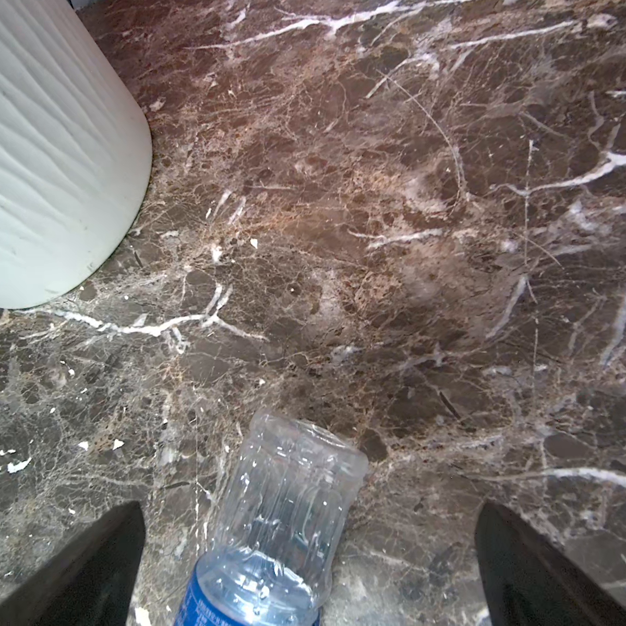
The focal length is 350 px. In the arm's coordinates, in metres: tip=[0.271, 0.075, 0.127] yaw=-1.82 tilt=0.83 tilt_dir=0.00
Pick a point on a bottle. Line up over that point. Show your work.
Bottle: pixel (260, 579)
Going straight down, the gripper lands at: (341, 495)
Offset right in the picture: about -0.034 m
Offset up in the picture: about -0.030 m
Picture right, in the arm's axes = (cos(yaw), sin(yaw)) = (cos(-1.82), sin(-1.82)) = (-0.247, -0.969)
Picture up, in the arm's axes = (-sin(yaw), cos(yaw)) = (0.969, -0.247)
Move = offset right * picture right + offset up * picture up = -0.034 * (-0.247, -0.969) + (-0.030) * (0.969, -0.247) = (-0.021, 0.040) m
New position = tip + move = (0.271, 0.075) + (-0.021, 0.040) = (0.250, 0.115) m
Length of the move = sqrt((-0.021)^2 + 0.040^2) = 0.045 m
Lined up already (within 0.02 m)? 0.045 >= 0.02, so no
